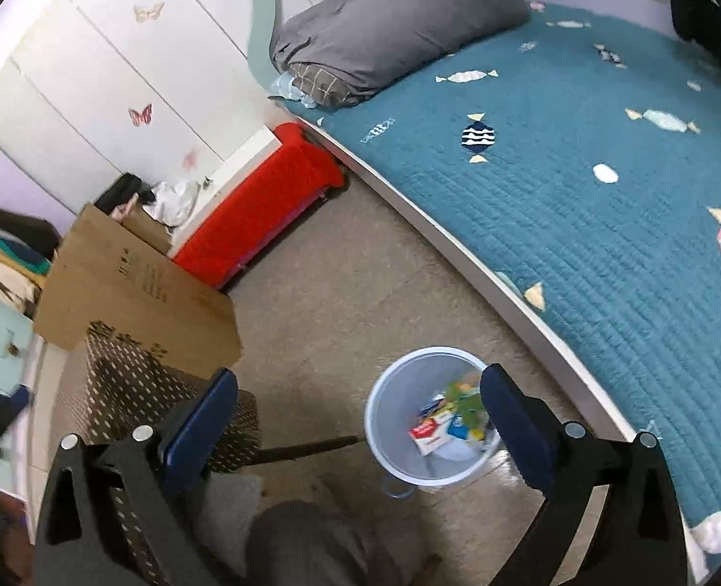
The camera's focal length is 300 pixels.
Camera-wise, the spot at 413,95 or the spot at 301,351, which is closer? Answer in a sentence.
The nearer one is the spot at 413,95.
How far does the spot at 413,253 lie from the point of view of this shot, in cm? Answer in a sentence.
It's roughly 99.0 cm from the lens.
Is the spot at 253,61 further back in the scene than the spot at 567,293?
yes
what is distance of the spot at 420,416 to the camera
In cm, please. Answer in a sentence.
That's 69.6 cm.
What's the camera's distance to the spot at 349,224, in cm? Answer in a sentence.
I'd estimate 120.9 cm.
